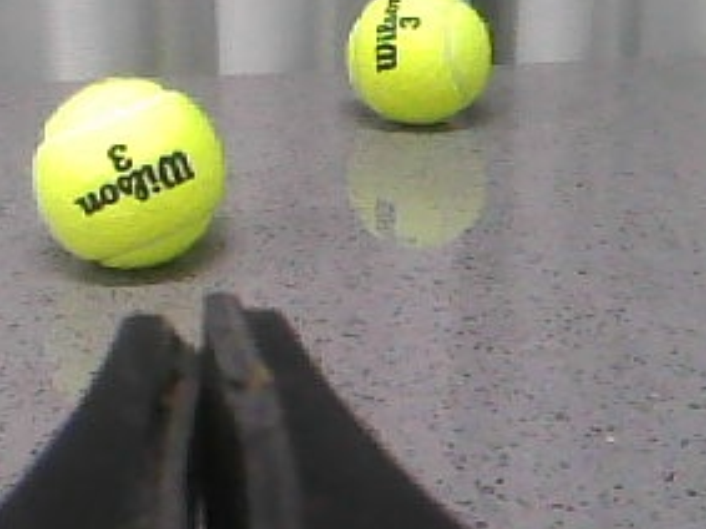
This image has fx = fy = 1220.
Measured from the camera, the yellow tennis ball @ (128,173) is 412 mm away.
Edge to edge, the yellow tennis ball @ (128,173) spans 67 mm.
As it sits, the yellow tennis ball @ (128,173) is 63 mm tall.
